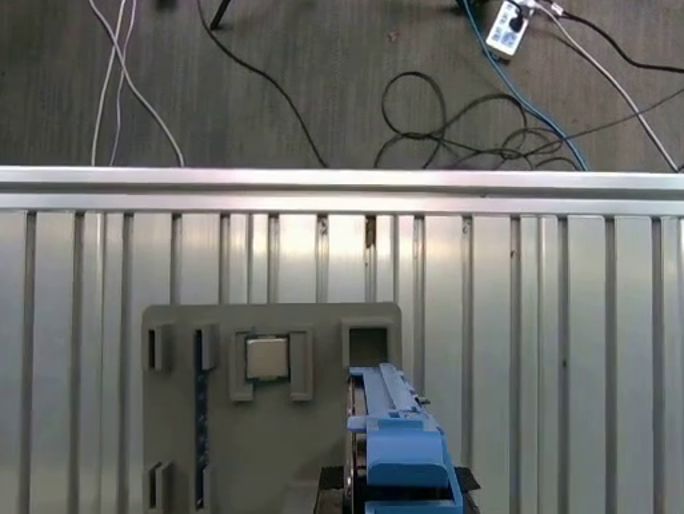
The disk seen at (388, 402) lies at roughly 166 millimetres from the camera.
The chip seen at (266, 357) lies at roughly 411 millimetres from the camera.
The holder seen at (187, 415) lies at roughly 417 millimetres from the camera.
Pixel (640, 132) lies at roughly 1308 millimetres from the camera.
Pixel (38, 497) lies at roughly 422 millimetres from the camera.
